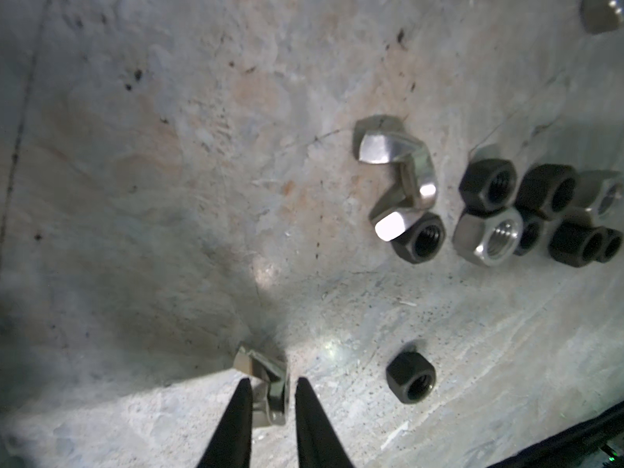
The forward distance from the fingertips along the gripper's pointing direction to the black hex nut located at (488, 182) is 3.8 cm.
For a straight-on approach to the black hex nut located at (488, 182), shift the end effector 8.4 cm right and 6.1 cm up.
